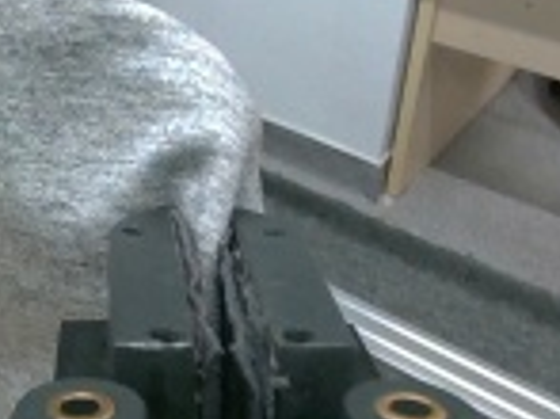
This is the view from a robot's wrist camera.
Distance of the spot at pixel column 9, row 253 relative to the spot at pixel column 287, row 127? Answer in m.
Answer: Straight line: 1.50 meters.
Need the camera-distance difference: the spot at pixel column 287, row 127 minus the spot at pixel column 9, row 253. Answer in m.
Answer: Looks like 1.49 meters.
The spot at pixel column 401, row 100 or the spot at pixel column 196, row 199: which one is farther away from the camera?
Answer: That's the spot at pixel column 401, row 100.
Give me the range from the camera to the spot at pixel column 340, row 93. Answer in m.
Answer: About 1.51 meters from the camera.
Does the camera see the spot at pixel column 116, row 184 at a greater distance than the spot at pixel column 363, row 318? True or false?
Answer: False.
